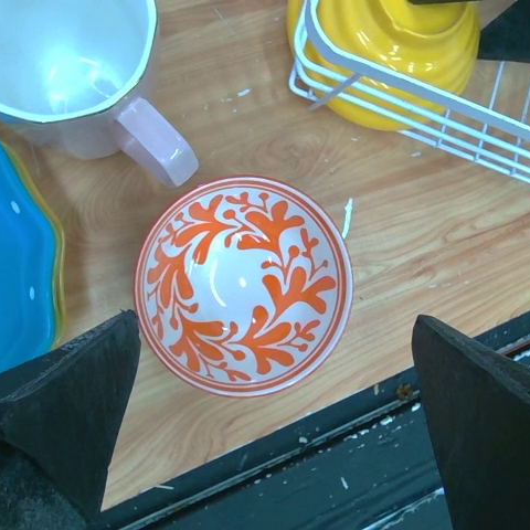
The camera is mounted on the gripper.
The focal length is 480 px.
If you kept only the pixel columns with index below width / 2, would the part of the yellow bowl near column 419, row 39 still be visible? Answer in JSON.

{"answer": "no"}

To bring the yellow bowl near column 419, row 39 to the middle of the view, should the image content be dragged left or right? Answer in JSON.

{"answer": "left"}

